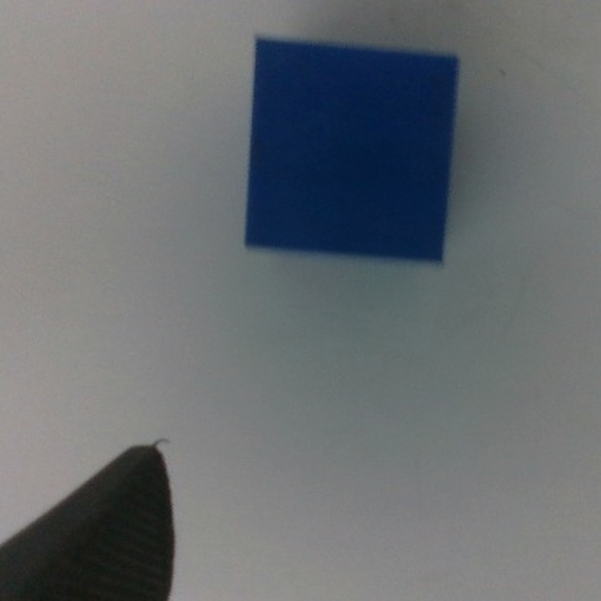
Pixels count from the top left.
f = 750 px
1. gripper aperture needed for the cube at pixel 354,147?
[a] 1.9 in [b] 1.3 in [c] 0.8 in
[a] 1.9 in
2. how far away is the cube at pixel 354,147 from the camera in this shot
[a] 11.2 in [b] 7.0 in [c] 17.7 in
[b] 7.0 in
